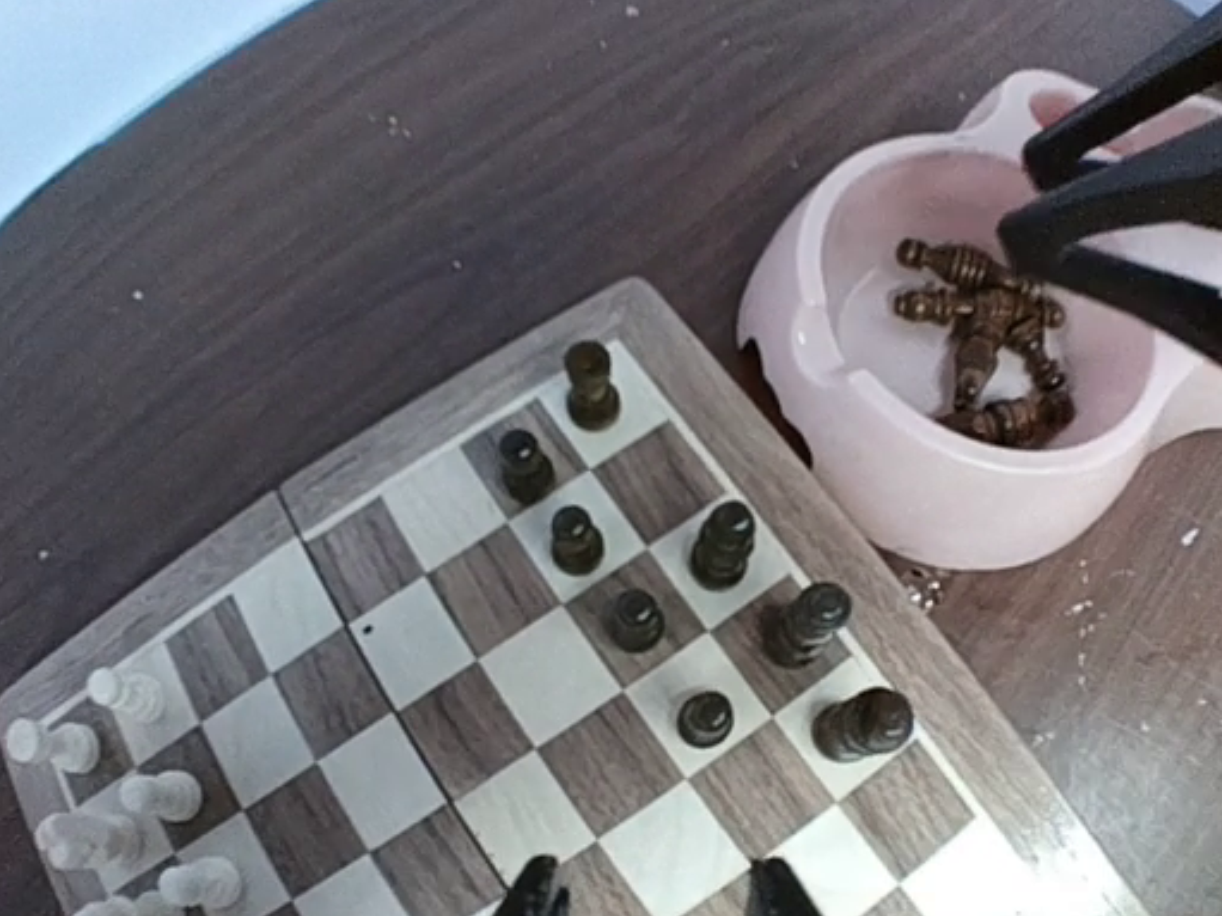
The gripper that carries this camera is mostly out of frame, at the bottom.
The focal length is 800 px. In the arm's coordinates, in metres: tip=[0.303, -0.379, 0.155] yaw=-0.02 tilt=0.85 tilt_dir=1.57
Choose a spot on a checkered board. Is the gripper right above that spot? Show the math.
Checkered board: at (407, 713)
Spot straight below the gripper: (664, 853)
Error right in the picture: about -0.074 m
Error up in the picture: about 0.037 m
Picture right, in the arm's axes = (cos(yaw), sin(yaw)) = (cos(-0.02), sin(-0.02)) = (1.000, -0.020)
Picture up, in the arm's axes = (-sin(yaw), cos(yaw)) = (0.020, 1.000)
Move = error right * picture right + error up * picture up = -0.074 * (1.000, -0.020) + 0.037 * (0.020, 1.000) = (-0.073, 0.038) m
Goal = tip + move = (0.303, -0.379) + (-0.073, 0.038) = (0.230, -0.341) m
Length of the move = sqrt((-0.073)^2 + 0.038^2) = 0.082 m
Lined up (within 0.02 m)? 0.082 >= 0.02, so no
